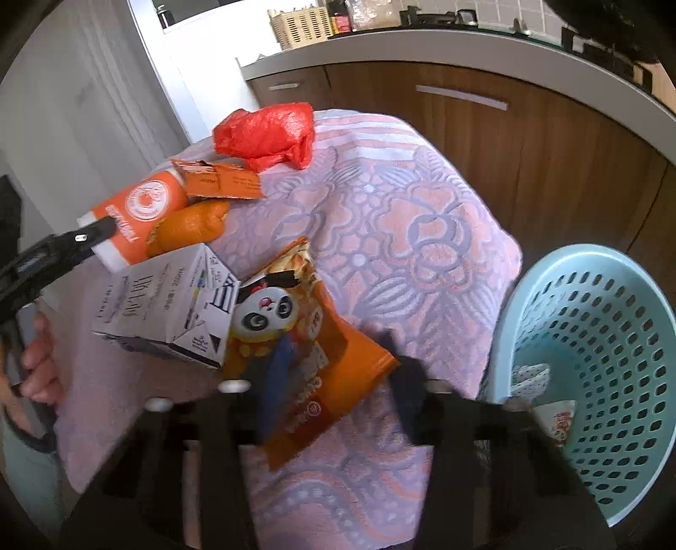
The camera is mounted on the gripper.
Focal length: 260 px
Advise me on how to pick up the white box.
Grip it gently by opposite sides, without crushing it.

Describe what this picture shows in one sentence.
A gripper reaches over a table with a patterned pink cover holding snack packaging, a white box and other items, with a light blue perforated basket to the right and wooden cabinets behind.

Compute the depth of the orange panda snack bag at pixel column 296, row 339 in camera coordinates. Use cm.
About 12.1 cm

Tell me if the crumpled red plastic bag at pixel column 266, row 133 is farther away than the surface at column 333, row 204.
Yes

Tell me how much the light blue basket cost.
Can't tell from the photo.

